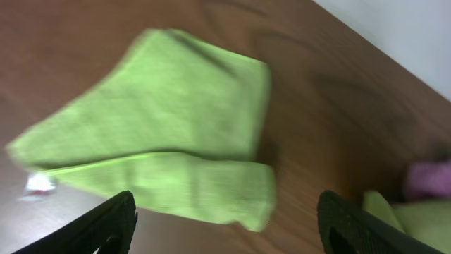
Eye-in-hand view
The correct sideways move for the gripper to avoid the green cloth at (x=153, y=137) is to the right.
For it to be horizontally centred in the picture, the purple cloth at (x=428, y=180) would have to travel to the left.
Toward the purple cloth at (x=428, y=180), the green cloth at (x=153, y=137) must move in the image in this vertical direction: down.
